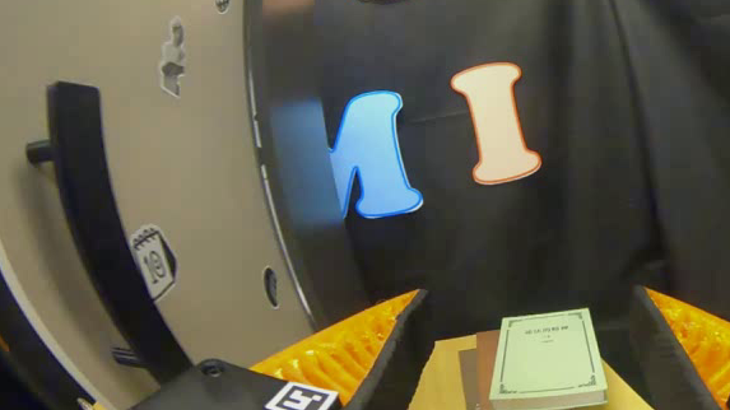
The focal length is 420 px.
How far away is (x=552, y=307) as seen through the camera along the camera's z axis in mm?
931

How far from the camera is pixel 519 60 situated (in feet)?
2.744

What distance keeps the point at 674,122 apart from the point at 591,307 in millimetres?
564

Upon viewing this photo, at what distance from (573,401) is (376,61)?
2.732 feet

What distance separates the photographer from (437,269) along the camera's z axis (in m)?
0.948

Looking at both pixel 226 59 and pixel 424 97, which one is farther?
pixel 424 97

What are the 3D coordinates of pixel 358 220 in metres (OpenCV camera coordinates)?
(-0.016, 0.041, 0.936)

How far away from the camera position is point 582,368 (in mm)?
497

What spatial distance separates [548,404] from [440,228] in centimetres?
52.8

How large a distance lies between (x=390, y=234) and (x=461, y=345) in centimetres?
31.9

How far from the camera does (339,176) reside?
0.894 metres

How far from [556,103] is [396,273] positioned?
0.589 meters

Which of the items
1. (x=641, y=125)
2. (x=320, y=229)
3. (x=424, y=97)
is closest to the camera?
(x=320, y=229)

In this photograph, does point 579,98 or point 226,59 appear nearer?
point 226,59

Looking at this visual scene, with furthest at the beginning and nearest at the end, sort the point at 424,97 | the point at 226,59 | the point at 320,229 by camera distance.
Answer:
the point at 424,97 > the point at 320,229 > the point at 226,59

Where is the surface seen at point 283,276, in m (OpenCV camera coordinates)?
(-0.090, 0.086, 0.424)

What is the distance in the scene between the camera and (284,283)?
1.387 ft

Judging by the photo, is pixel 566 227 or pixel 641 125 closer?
pixel 641 125

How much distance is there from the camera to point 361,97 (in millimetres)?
867

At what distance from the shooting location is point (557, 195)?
34.60 inches

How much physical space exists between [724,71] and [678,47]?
128mm

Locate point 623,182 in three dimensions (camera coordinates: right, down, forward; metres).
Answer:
(0.572, -0.041, 0.783)

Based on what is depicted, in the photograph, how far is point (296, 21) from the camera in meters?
0.517
